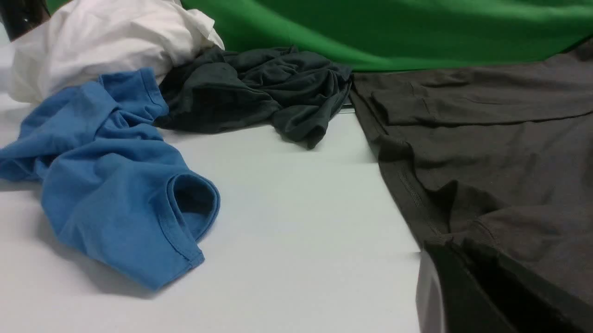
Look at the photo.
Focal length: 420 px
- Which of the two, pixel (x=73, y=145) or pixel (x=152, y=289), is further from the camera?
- Pixel (x=73, y=145)
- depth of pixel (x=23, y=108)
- 0.559 m
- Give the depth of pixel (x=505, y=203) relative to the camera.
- 0.369 m
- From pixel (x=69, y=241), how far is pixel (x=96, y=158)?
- 0.074 m
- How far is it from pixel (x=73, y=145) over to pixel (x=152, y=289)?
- 0.169 m
